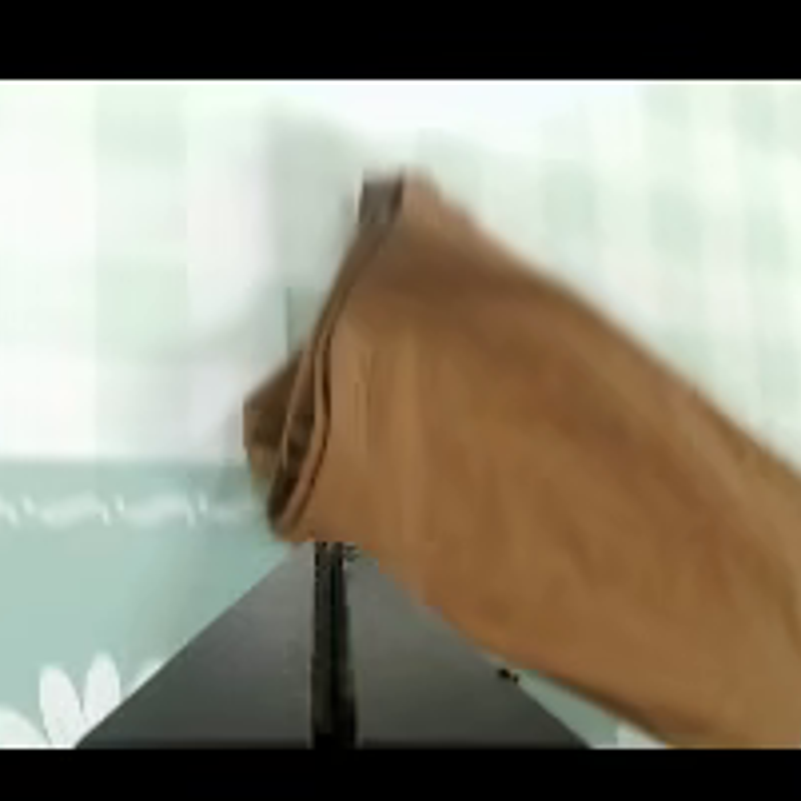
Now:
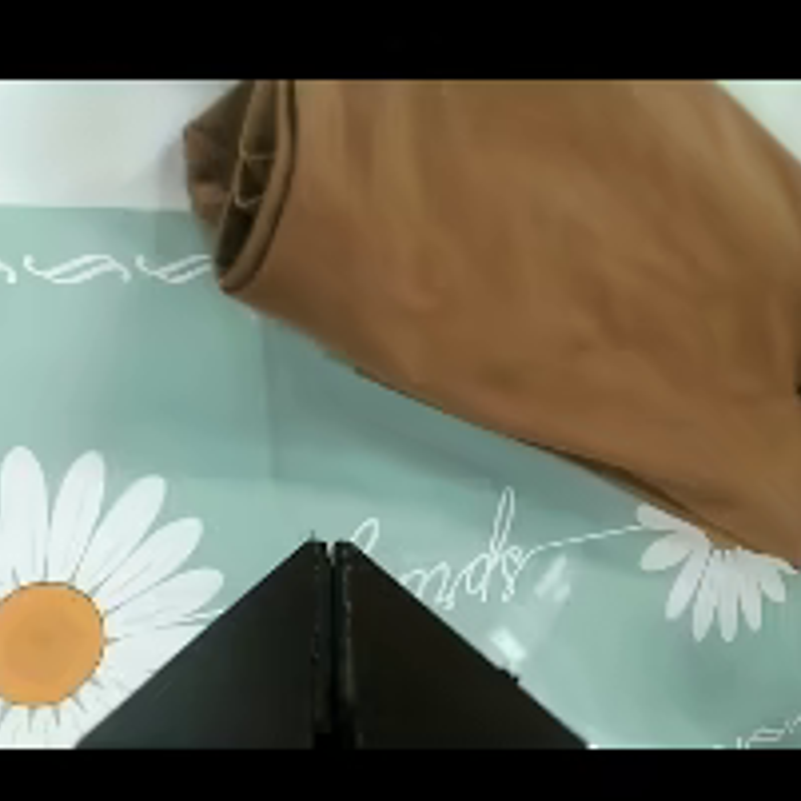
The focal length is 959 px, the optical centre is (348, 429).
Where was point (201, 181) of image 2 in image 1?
[256, 444]
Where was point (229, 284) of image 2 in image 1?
[279, 528]
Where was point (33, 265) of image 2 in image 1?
[124, 507]
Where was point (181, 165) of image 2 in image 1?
[240, 431]
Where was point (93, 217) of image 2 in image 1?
[171, 471]
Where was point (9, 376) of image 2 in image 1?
[98, 595]
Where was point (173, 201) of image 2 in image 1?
[234, 459]
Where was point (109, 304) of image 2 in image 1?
[179, 539]
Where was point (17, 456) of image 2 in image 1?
[99, 659]
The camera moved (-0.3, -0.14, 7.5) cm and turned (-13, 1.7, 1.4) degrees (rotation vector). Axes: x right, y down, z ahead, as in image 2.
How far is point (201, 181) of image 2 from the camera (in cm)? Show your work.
Same point in image 1: (256, 444)
Lens distortion: small
Corrected for the turn = (256, 444) rotated by (13, -1.7, -1.4) degrees = (222, 226)
Disparity in y = 226 - 181 = 45 px
Pixels from centre = 226 - 429 = -203 px
Depth = (focal length * move down - pixels from centre * move ahead) / disparity = (959 * (-0.14) - (-203) * 7.5) / 45 = (-134.26 - (-1522.5)) / 45 = 1388.24 / 45 = 30.8 cm
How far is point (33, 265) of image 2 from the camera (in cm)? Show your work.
Same point in image 1: (124, 507)
Lens distortion: small
Corrected for the turn = (124, 507) rotated by (13, -1.7, -1.4) degrees = (91, 294)
Disparity in x = 91 - 33 = 58 px
Pixels from centre = 91 - 348 = -257 px
Depth = (focal length * move right - pixels from centre * move ahead) / disparity = (959 * (-0.3) - (-257) * 7.5) / 58 = (-287.7 - (-1927.5)) / 58 = 1639.8 / 58 = 28.3 cm
